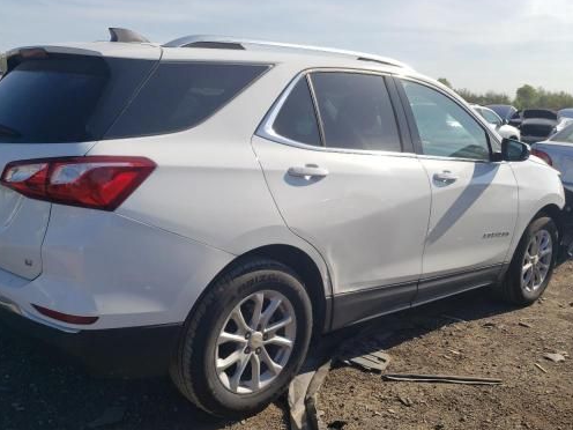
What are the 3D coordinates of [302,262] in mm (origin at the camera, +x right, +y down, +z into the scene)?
(82, 253, 3374)

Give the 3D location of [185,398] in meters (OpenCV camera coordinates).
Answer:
(-0.55, 0.99, 3.44)

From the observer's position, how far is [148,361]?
284cm

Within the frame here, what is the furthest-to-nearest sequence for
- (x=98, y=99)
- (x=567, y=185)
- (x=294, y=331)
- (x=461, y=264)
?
(x=567, y=185) > (x=461, y=264) > (x=294, y=331) > (x=98, y=99)

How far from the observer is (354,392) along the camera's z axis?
3661 millimetres

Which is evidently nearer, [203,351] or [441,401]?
[203,351]

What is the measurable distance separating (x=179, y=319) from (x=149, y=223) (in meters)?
0.47

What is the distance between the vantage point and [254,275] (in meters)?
3.07

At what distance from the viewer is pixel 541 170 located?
5.19 metres

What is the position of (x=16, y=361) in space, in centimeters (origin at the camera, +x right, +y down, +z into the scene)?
(-159, 86, 373)

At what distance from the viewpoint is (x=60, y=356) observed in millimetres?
2758

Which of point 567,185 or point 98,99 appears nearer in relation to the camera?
point 98,99

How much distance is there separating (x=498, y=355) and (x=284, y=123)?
2266 millimetres

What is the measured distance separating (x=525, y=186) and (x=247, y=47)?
2.57 metres

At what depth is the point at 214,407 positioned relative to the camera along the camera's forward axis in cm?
312

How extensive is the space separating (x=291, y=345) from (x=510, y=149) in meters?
2.41

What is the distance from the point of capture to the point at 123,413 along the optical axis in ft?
10.8

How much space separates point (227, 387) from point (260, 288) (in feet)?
1.71

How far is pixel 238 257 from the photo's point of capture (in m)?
3.01

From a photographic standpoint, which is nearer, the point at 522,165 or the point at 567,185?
the point at 522,165

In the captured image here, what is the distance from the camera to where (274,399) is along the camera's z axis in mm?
3433

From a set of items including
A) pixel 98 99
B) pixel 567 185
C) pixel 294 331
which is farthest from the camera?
pixel 567 185

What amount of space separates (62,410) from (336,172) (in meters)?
1.90
